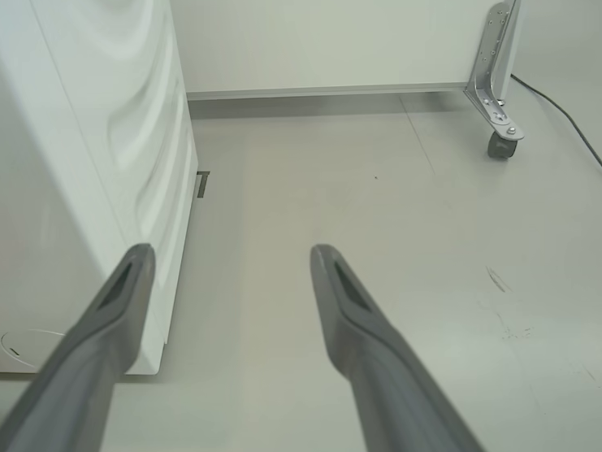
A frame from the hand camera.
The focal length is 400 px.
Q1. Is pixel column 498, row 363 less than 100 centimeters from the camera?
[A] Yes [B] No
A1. [A] Yes

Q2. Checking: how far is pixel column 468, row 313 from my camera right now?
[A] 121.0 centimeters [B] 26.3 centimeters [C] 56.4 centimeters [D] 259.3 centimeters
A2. [C] 56.4 centimeters

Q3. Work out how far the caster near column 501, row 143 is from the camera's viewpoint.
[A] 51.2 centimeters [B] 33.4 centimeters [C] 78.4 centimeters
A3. [C] 78.4 centimeters

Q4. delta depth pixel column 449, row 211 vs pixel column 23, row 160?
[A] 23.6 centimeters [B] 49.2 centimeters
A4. [B] 49.2 centimeters

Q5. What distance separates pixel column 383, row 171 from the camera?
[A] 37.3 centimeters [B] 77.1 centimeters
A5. [B] 77.1 centimeters

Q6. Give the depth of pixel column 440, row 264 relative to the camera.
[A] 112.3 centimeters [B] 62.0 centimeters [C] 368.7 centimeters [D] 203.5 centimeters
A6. [B] 62.0 centimeters

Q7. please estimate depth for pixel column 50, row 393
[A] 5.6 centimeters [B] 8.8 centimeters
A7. [A] 5.6 centimeters

